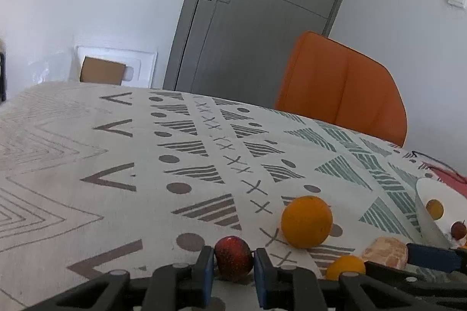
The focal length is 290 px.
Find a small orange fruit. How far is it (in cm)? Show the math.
Position in the image: (307, 219)
Edges: (306, 196), (306, 248)
Size in pixels = 248 − 196 = 52 px
Physical size ≈ 3.7 cm
Distance = focal length × physical size ÷ size in pixels = 290 × 3.7 ÷ 52 = 20.6 cm
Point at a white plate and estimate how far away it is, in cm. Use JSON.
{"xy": [458, 207], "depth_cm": 32.1}
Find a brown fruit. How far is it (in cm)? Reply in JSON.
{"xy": [458, 231], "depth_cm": 28.2}
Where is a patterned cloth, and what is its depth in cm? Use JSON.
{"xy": [77, 181], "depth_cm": 18.6}
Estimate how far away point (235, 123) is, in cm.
35.2
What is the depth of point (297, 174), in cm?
28.6
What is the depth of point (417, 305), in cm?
6.5
